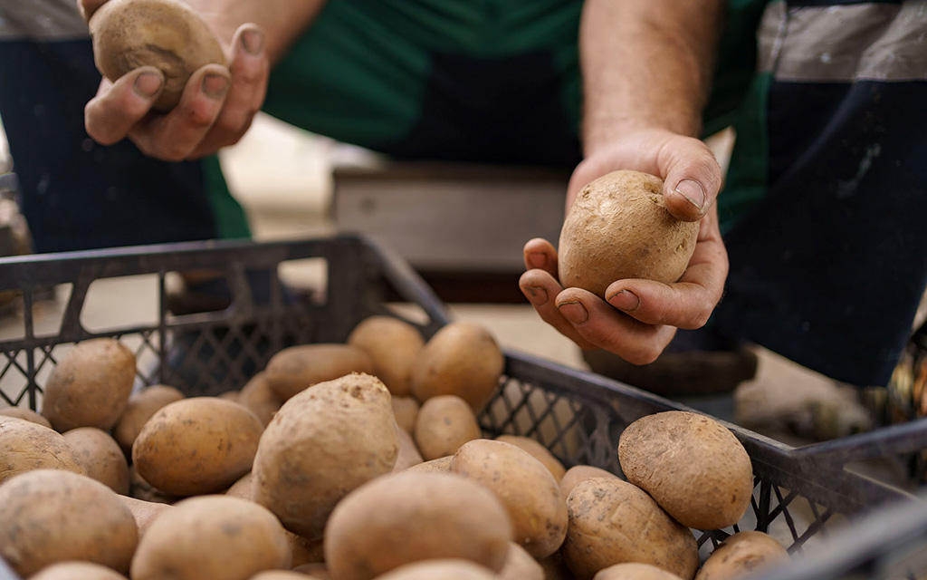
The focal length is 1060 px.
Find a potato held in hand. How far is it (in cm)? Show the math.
Position in the image: (623, 234)
Opposite edges: (558, 248), (697, 223)
Span in the image = sqrt((697 - 558)^2 + (248 - 223)^2) = 141 px
Physical span: about 8.3 cm
Depth = focal length * physical span / span in the image = 1060 * 8.3 / 141 = 62.4 cm
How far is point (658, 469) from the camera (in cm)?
57.4
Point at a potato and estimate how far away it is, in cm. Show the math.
Position in the image: (324, 449)
Opposite edges: (271, 510), (382, 382)
Span in the image = sqrt((382 - 271)^2 + (510 - 382)^2) = 169 px
Physical span: about 8.3 cm
Depth = focal length * physical span / span in the image = 1060 * 8.3 / 169 = 52.1 cm
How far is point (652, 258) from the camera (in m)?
0.61
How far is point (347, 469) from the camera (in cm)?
51.1
